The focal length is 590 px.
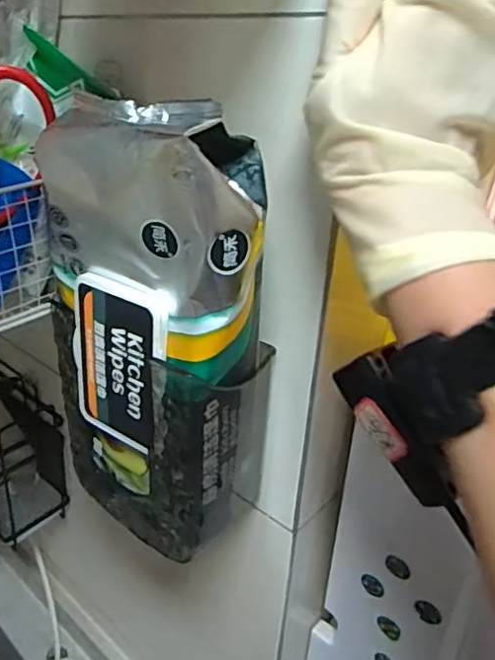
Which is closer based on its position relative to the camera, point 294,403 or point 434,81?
point 434,81

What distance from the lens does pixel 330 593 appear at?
46.3 cm

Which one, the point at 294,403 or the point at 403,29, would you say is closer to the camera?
the point at 403,29

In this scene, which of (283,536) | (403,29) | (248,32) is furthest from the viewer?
(283,536)

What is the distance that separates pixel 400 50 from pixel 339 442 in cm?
24.8

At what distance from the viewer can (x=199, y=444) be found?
1.029 ft

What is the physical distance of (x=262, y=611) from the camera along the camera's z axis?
1.490 feet

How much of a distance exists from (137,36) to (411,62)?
0.565ft

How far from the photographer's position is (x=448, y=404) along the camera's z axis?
219 millimetres

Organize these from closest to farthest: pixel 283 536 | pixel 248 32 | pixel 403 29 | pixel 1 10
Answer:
1. pixel 403 29
2. pixel 248 32
3. pixel 1 10
4. pixel 283 536

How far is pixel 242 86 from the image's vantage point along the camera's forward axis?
29.0 centimetres

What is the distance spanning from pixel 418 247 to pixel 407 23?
87mm

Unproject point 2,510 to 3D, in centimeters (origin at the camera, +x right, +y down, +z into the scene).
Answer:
(-24.6, 17.8, 55.4)

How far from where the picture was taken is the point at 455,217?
234mm

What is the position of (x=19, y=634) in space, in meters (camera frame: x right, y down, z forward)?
(-0.293, 0.384, 0.719)

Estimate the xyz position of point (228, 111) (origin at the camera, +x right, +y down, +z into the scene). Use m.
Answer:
(-0.012, -0.112, 0.296)

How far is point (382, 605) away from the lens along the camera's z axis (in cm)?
42.8

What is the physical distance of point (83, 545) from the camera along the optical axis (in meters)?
0.75

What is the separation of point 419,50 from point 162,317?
0.512 ft

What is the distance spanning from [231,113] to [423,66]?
0.323 feet

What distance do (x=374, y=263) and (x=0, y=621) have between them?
2.420 feet

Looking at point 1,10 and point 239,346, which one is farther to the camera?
point 1,10

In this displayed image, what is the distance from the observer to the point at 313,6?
25.5 cm
